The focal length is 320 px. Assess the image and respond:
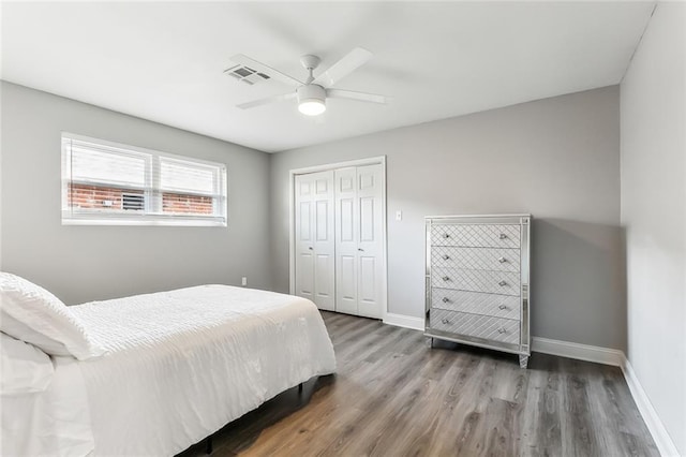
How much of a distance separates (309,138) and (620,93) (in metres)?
3.34

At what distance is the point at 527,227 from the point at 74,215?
14.0 feet

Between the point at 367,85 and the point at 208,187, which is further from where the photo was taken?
the point at 208,187

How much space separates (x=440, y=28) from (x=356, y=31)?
1.76 feet

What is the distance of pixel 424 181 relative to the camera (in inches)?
150

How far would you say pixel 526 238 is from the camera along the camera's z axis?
2775 millimetres

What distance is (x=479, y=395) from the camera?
230 cm

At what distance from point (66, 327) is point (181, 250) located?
2.84m

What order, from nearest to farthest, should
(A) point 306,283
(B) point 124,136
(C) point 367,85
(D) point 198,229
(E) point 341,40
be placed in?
1. (E) point 341,40
2. (C) point 367,85
3. (B) point 124,136
4. (D) point 198,229
5. (A) point 306,283

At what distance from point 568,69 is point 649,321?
1937mm

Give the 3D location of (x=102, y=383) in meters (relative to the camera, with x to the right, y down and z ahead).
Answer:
(-1.00, 0.64, 1.32)

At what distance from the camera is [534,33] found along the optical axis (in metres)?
2.10

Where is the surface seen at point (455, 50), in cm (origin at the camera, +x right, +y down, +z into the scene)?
(81, -128, 230)

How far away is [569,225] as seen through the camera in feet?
9.77

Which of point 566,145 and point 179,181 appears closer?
point 566,145

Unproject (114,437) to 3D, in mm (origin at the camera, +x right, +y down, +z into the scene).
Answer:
(-953, 868, 1325)

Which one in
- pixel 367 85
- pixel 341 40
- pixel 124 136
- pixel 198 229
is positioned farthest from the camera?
pixel 198 229

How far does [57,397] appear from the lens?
1210 millimetres

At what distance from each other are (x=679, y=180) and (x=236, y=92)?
315 centimetres

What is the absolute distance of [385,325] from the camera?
402cm

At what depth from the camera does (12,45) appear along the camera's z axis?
87.0 inches

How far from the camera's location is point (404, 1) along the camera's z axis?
1807mm
